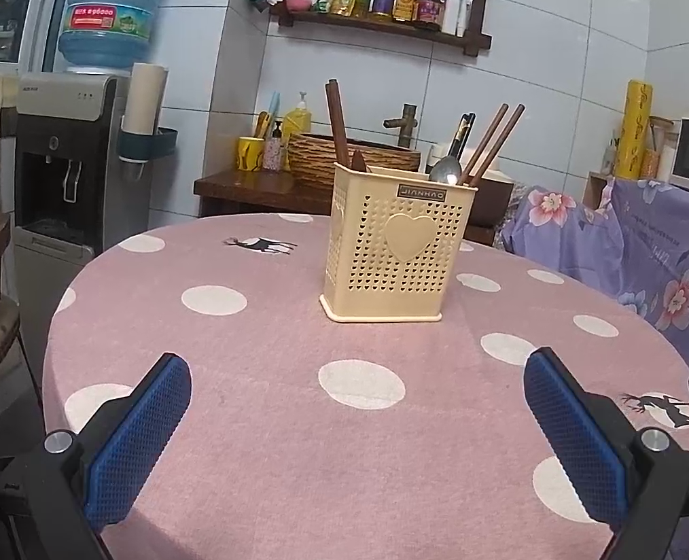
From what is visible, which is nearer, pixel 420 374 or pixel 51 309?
pixel 420 374

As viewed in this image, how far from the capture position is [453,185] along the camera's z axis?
1.433 feet

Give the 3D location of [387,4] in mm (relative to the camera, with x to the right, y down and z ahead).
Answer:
(137, -893, 1142)

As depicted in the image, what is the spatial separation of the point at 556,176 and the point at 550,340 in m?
1.176

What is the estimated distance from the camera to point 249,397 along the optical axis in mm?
293

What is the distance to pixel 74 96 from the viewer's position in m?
0.738

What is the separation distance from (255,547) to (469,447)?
0.164 metres

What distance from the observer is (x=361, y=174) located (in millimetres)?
370

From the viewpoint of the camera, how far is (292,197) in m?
1.016

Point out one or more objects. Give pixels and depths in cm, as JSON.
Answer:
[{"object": "tablecloth", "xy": [356, 493], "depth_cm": 22.4}]

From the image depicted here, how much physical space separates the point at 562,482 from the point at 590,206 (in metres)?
1.427

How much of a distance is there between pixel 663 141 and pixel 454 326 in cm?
121.0

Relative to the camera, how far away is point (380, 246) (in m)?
0.407

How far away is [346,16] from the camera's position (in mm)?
1163

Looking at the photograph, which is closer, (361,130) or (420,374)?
(420,374)

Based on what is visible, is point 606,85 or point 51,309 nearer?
point 51,309

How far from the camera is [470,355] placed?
39.7cm

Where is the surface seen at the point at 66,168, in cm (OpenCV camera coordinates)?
(-68.3, -25.3, 83.0)
